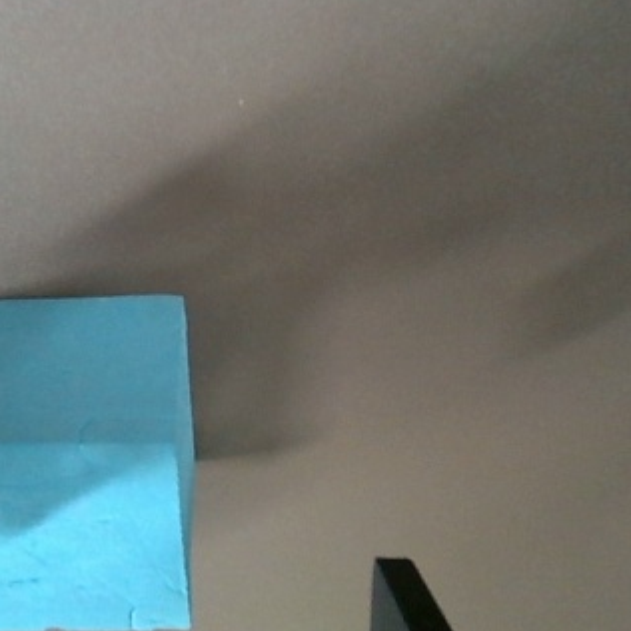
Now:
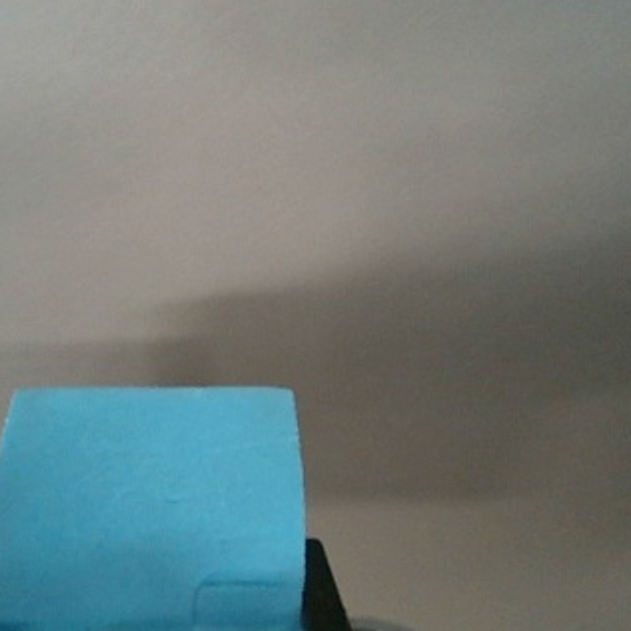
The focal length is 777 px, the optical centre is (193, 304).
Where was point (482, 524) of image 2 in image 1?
[599, 5]
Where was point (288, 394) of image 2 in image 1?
moved
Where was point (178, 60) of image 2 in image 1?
out of view
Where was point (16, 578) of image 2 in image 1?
moved
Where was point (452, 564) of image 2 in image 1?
[573, 89]
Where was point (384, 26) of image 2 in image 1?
out of view
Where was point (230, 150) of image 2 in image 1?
out of view
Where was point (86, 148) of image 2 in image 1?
out of view
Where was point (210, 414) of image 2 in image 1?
moved
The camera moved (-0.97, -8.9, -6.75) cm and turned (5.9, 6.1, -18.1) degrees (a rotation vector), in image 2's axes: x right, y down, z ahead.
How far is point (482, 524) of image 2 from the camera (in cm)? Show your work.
In image 1: (599, 5)
Lens distortion: small
Without the rotation = (599, 5) rotated by (-5.9, -6.1, 18.1) degrees = (546, 221)
Disparity in y = 221 - 524 = -303 px
Pixels from centre = 221 - 304 = -83 px
Depth = (focal length * move down - pixels from centre * move ahead) / disparity = (777 * (-8.9) - (-83) * (-6.75)) / (-303) = (-6915.3 - 560.25) / (-303) = -7475.55 / (-303) = 24.7 cm
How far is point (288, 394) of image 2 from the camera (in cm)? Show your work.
In image 1: it moved, so can't triangulate
Estimated depth: about 16.2 cm
